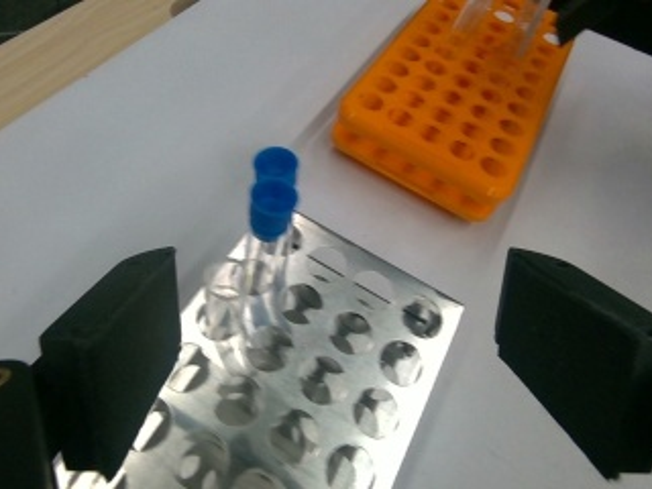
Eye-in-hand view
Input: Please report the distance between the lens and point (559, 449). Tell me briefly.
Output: Roughly 25.3 centimeters from the viewpoint.
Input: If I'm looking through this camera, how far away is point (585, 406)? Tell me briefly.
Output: Depth: 7.9 centimeters.
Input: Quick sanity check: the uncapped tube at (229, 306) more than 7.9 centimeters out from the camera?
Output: yes
